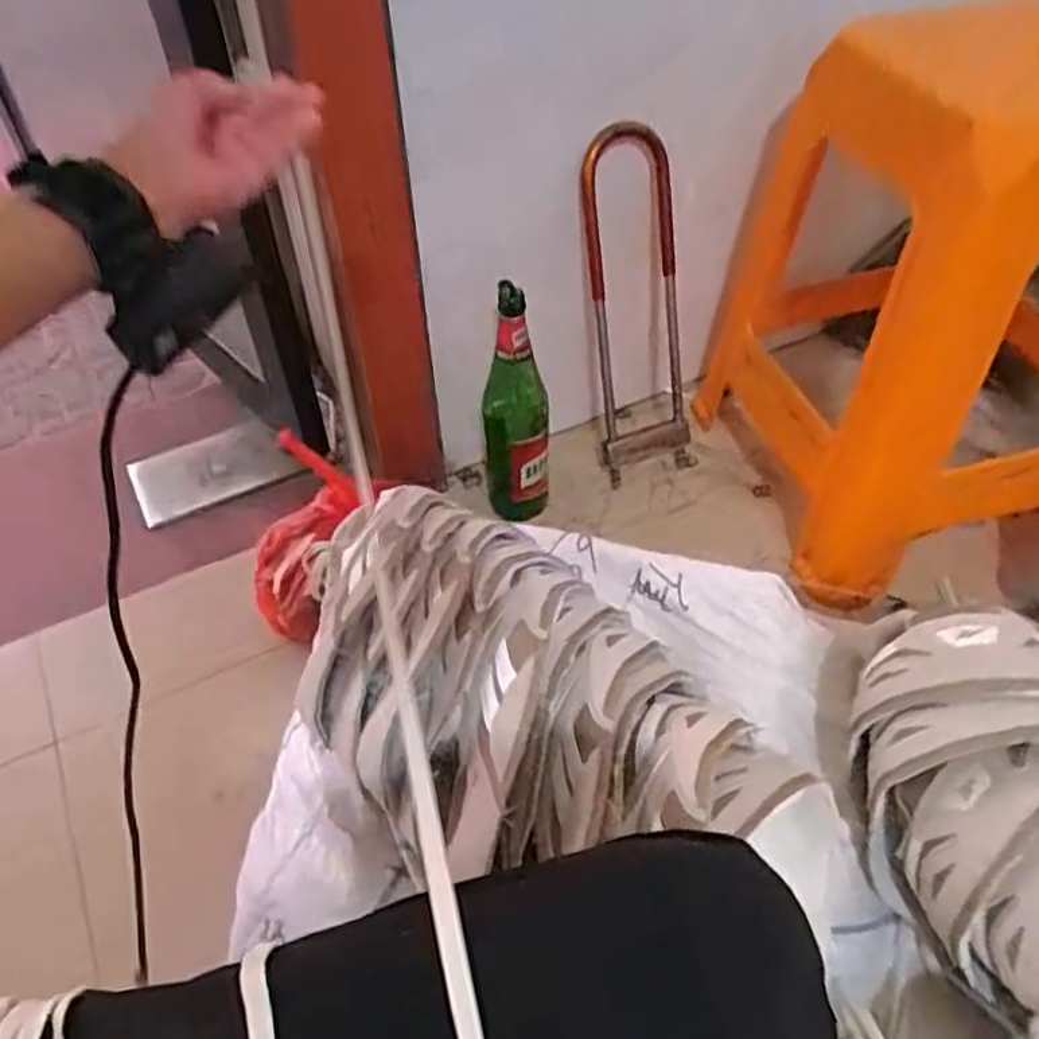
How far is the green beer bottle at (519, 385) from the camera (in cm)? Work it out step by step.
Edge pixels: (509, 279), (509, 521)
True size ≈ 26.3 cm
Size in pixels = 521 - 279 = 242 px
Focal length ≈ 840 px
Distance from the camera = focal length × true size / size in pixels = 840 × 26.3 / 242 = 91.3 cm
